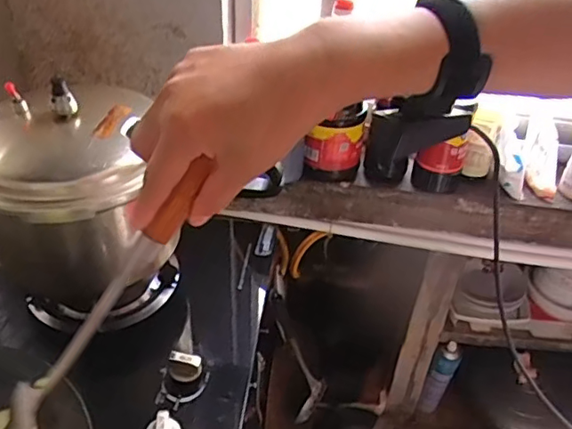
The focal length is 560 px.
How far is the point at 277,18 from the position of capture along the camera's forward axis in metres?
1.228

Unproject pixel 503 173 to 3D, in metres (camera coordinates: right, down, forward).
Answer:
(0.369, -0.070, 0.942)

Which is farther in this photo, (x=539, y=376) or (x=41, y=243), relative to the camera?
(x=539, y=376)

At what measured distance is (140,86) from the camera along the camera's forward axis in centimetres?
96.6

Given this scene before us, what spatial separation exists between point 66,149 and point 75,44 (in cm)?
33.4

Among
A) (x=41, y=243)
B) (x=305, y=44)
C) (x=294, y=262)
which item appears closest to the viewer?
(x=305, y=44)

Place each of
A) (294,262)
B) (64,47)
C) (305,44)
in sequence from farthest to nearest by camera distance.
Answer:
(294,262) → (64,47) → (305,44)

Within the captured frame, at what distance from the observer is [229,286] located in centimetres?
118.2

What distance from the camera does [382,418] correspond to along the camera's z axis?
1424 mm

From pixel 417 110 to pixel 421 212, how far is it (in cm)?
61.5

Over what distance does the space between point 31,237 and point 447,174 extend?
647mm

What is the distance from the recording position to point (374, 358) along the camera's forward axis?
1430mm

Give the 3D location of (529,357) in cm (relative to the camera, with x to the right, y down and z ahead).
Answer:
(59.1, 34.6, 134.6)

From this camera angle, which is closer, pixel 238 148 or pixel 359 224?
pixel 238 148

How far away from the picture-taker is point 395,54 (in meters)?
0.337

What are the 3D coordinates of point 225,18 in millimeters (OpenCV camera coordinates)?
(-95, -309, 885)

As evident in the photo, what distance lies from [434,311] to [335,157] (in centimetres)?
55.7

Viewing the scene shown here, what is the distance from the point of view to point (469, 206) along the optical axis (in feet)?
3.120

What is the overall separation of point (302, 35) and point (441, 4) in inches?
3.74

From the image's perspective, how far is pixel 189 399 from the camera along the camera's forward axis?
686mm

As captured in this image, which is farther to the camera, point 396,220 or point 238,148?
point 396,220

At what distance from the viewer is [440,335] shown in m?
1.324

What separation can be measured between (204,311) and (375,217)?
1.417 feet
